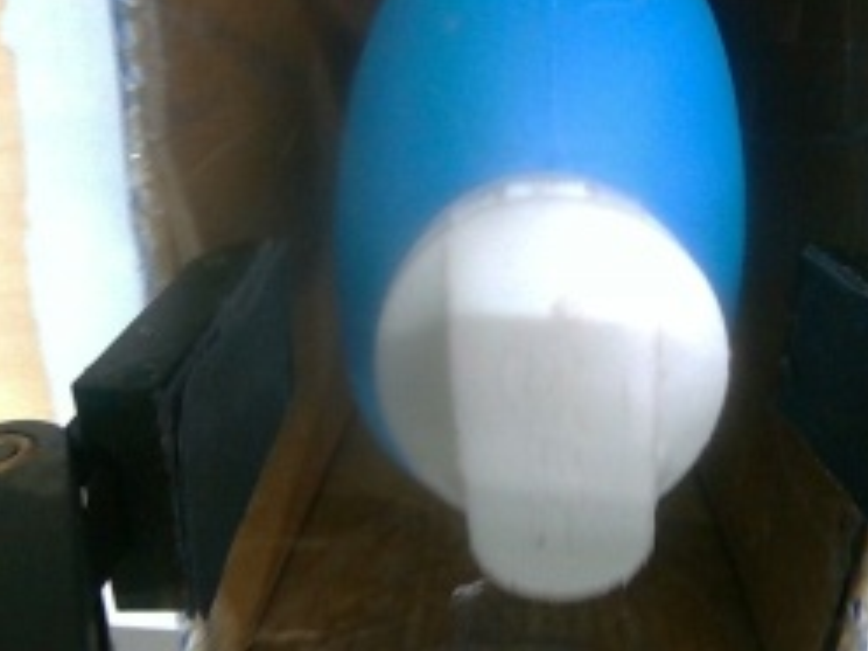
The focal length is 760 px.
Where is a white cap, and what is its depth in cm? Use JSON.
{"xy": [554, 330], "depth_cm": 6.3}
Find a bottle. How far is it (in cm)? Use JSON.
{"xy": [537, 190], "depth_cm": 6.7}
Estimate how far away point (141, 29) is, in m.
0.09
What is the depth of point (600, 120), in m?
0.07
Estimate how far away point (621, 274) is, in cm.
6.3
